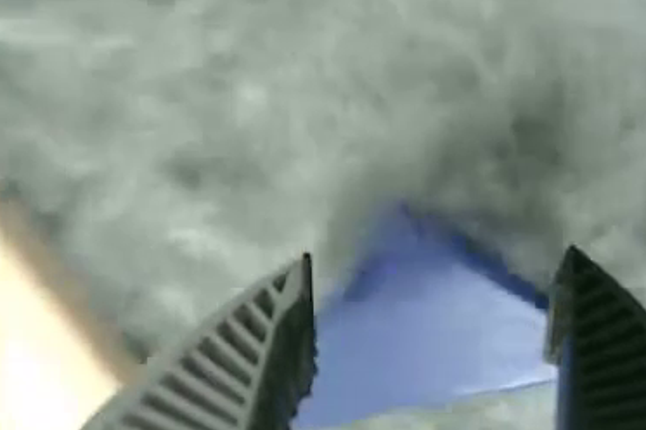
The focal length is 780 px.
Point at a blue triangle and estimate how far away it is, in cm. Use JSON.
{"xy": [433, 325], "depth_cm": 12.6}
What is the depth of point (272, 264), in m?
0.131
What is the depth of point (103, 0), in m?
0.115
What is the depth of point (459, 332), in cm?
12.7
